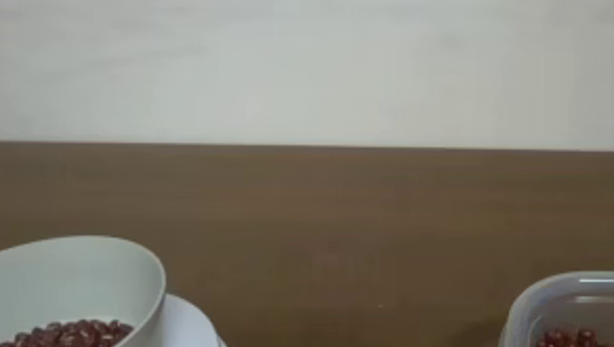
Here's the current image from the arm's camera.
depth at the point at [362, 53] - 609 millimeters
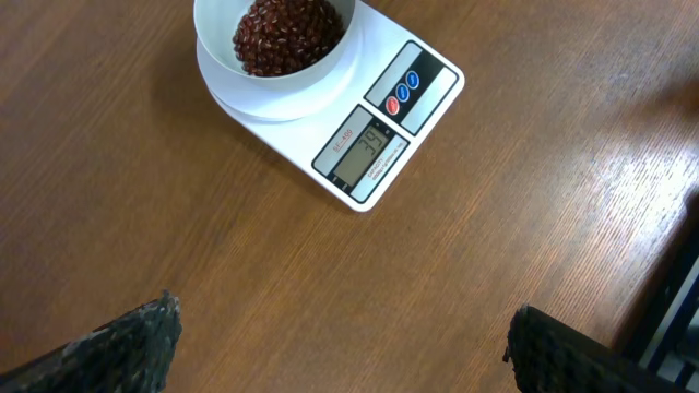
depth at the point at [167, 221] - 322 millimeters
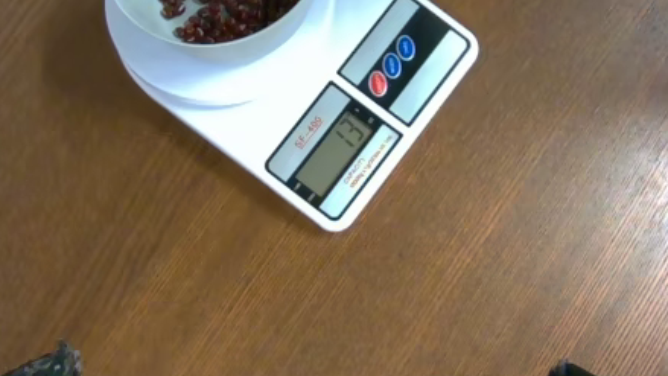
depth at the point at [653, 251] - 298 millimeters
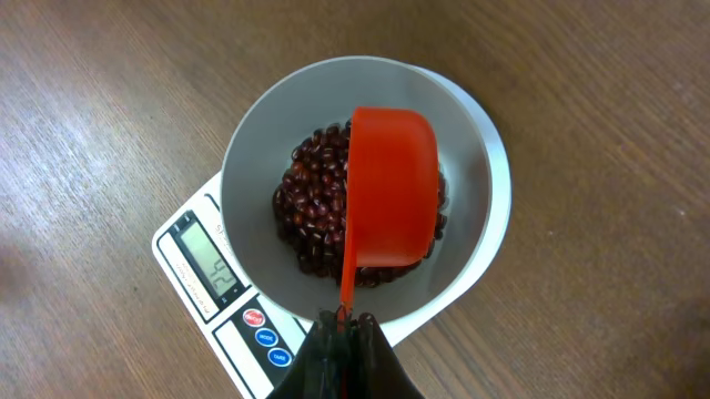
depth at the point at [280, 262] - 180 millimeters
